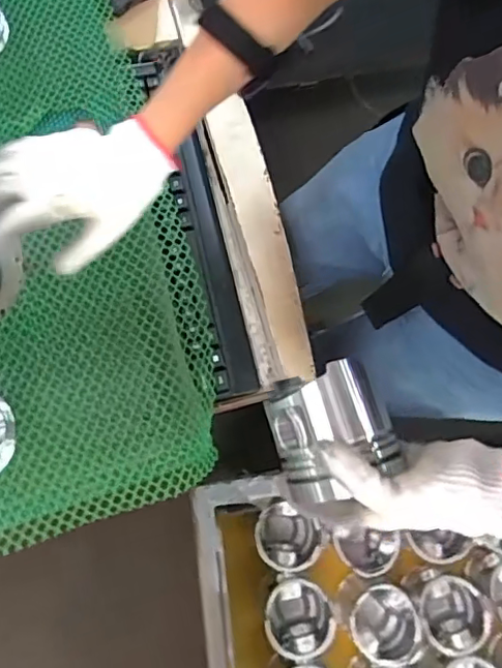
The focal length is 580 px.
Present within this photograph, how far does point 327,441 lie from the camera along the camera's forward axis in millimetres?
441

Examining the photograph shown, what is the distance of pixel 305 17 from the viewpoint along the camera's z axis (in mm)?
402

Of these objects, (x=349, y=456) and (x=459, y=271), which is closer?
(x=459, y=271)

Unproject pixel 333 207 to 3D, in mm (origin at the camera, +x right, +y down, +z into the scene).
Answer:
(95, -151, 677)

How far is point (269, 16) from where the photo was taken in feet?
1.315

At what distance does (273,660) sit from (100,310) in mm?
581

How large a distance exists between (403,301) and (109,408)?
0.289m

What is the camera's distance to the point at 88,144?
1.477 ft

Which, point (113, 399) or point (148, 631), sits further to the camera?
point (148, 631)

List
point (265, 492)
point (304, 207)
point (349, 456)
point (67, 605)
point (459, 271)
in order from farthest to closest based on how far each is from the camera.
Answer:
point (67, 605) > point (304, 207) > point (265, 492) > point (349, 456) > point (459, 271)

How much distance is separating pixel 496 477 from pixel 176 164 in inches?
12.40

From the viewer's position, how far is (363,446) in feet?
1.463

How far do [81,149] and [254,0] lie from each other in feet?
0.597

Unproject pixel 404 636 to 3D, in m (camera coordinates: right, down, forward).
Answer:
(0.192, 0.382, 0.893)

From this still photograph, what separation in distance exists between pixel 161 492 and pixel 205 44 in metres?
0.401

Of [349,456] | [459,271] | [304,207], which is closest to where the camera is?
[459,271]

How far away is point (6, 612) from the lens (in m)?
1.420

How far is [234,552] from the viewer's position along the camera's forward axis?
0.936 metres

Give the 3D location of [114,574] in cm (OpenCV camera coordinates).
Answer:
(-35.1, 58.0, 156.2)

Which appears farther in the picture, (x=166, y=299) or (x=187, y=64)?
(x=166, y=299)

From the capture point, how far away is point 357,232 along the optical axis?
65.0cm

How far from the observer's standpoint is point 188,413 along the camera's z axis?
1.940 ft

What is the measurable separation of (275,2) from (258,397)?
41.4 cm
